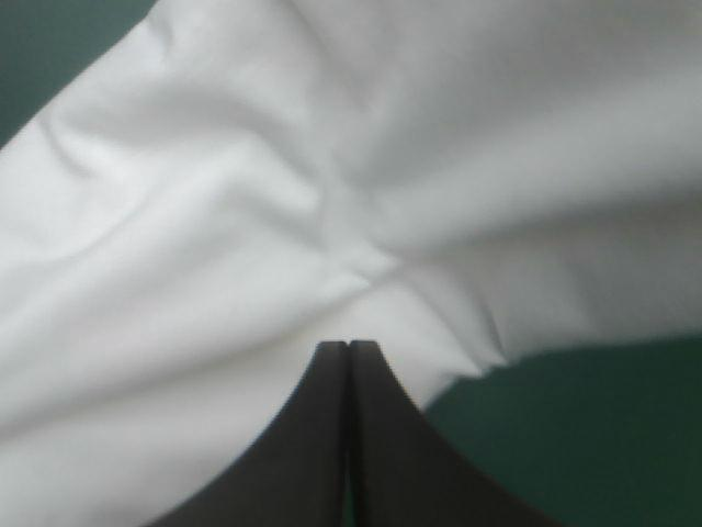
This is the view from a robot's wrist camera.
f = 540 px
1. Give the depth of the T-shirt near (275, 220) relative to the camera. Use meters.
0.191 meters, roughly.
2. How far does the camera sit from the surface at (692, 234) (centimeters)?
Somewhere near 20.1 centimeters.
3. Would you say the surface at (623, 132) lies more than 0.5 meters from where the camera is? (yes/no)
no
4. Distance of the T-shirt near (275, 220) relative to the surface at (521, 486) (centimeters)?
~12.9 centimeters
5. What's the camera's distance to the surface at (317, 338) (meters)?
Estimated at 0.191 meters.
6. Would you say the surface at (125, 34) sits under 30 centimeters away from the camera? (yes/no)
yes
